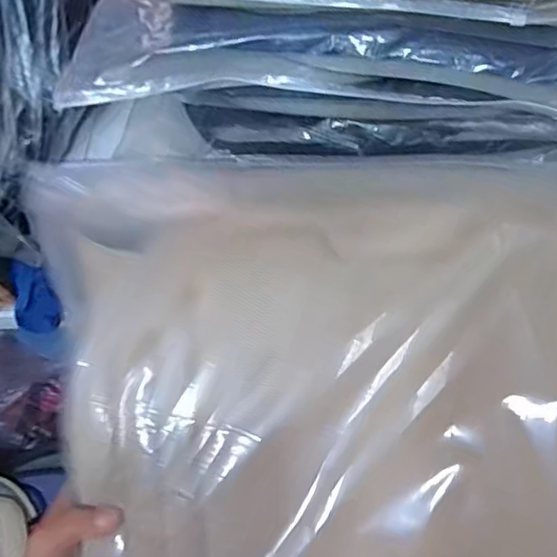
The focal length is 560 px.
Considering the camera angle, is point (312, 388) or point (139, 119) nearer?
point (312, 388)

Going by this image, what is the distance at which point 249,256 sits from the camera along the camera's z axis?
0.388 metres

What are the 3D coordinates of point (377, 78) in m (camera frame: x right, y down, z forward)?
(0.091, -0.171, 0.485)

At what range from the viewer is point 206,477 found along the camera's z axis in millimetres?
373

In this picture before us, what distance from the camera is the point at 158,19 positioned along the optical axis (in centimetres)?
51.5

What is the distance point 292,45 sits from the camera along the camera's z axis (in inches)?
18.81

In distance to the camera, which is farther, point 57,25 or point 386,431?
point 57,25

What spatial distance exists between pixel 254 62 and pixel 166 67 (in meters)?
0.070

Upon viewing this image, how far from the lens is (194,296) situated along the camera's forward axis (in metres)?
0.388

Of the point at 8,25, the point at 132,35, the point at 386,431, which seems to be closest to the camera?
the point at 386,431

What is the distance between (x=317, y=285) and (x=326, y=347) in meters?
0.042

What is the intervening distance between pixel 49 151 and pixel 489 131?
0.446 metres

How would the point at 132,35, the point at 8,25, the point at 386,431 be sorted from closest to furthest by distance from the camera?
the point at 386,431, the point at 132,35, the point at 8,25

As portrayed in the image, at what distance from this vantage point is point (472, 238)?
1.206 feet

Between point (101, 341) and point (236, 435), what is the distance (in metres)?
0.112

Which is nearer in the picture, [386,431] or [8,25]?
[386,431]

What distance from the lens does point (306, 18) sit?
460mm

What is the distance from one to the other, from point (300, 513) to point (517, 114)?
0.391 meters

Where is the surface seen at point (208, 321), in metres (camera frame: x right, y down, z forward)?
(-0.040, 0.030, 0.385)

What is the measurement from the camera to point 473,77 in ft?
1.542

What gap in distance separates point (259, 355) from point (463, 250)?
6.09 inches

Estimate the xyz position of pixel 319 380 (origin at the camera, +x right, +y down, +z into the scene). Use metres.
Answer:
(0.031, 0.068, 0.370)

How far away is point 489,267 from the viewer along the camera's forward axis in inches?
13.93
